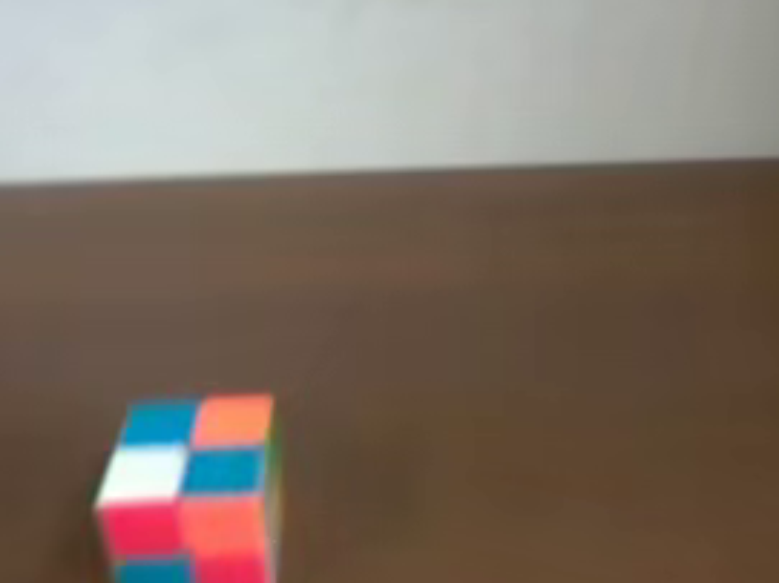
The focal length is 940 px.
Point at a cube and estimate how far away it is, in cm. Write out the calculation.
Position in the image: (191, 495)
Edge pixels: (96, 510), (276, 498)
Apparent span = √((276 − 96)² + (510 − 498)²) = 180 px
Actual span ≈ 5.5 cm
Depth = focal length × actual span ÷ apparent span = 940 × 5.5 ÷ 180 = 28.7 cm
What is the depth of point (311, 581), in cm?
32.2
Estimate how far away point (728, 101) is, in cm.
62.2
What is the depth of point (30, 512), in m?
0.35
